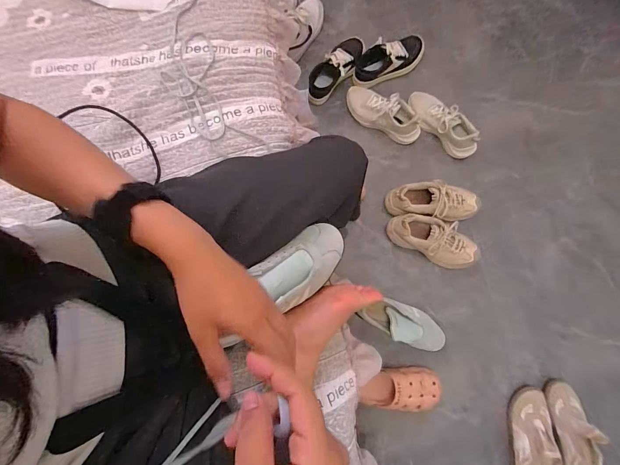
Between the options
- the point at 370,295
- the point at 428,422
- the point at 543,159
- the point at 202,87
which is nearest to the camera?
the point at 370,295

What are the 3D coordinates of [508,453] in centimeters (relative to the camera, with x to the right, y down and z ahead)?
(51.3, 57.0, 80.3)

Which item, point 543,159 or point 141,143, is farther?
point 543,159

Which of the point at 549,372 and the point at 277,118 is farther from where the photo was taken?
the point at 549,372

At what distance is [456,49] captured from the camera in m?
1.05

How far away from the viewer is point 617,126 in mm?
994

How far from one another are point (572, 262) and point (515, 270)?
17.4 centimetres

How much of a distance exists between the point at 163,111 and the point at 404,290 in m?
0.77

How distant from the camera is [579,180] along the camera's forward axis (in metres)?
0.95

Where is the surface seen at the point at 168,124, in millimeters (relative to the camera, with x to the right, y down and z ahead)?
(-242, -185, 530)

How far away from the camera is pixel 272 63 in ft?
1.92

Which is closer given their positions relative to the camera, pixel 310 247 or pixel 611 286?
pixel 310 247

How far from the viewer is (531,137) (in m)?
0.99

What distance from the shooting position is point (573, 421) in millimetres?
773

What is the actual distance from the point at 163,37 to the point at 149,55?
40 mm

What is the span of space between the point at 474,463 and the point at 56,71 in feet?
4.15

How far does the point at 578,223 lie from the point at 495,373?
0.51 metres

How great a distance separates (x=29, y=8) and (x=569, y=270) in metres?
1.41

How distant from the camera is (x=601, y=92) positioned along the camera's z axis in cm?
103.4

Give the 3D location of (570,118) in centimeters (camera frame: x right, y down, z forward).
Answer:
(84.4, -36.9, 100.7)

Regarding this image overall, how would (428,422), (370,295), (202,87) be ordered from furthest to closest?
1. (428,422)
2. (202,87)
3. (370,295)

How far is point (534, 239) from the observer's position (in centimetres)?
92.3

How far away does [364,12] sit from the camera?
111.0cm
